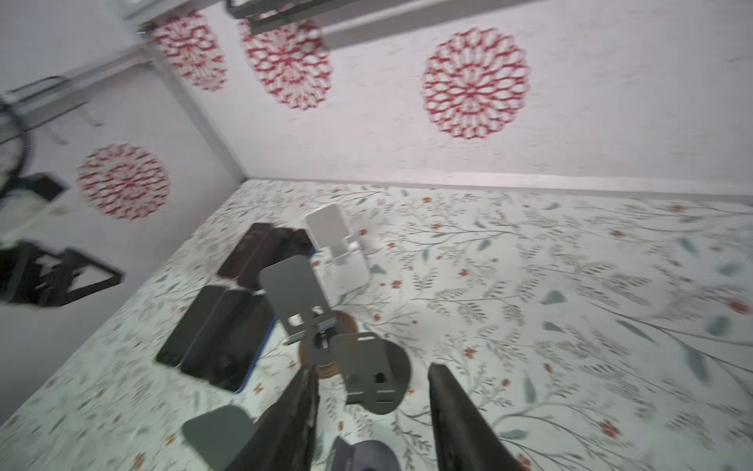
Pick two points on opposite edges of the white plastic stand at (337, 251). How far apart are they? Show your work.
Real span ≈ 14.1 cm
Opposite edges: (321, 207), (352, 290)
Span in pixels = √((352 - 321)² + (290 - 207)²) = 89 px
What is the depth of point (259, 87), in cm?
61.9
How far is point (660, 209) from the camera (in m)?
0.388
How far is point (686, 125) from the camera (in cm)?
36.7
